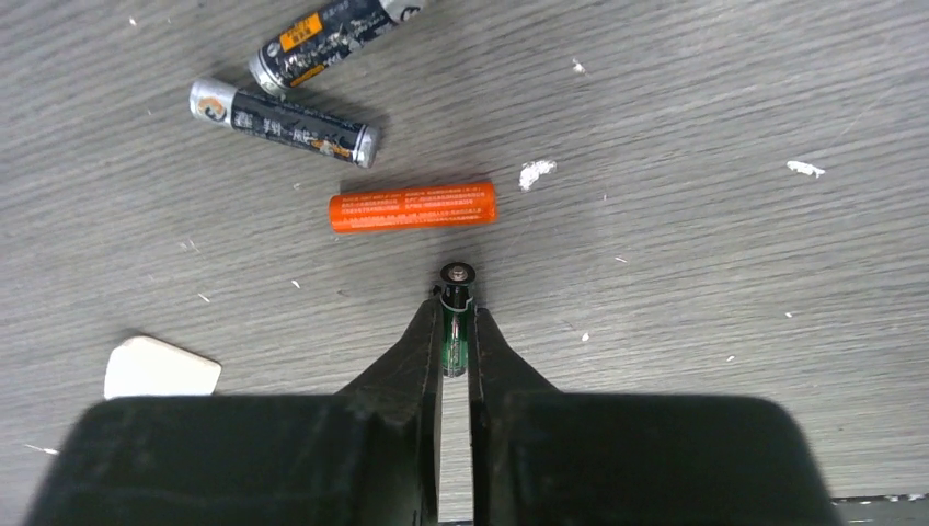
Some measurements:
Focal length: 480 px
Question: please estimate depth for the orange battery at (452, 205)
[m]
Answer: ~0.118m.

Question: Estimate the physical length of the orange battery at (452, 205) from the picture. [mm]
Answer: ~43mm.

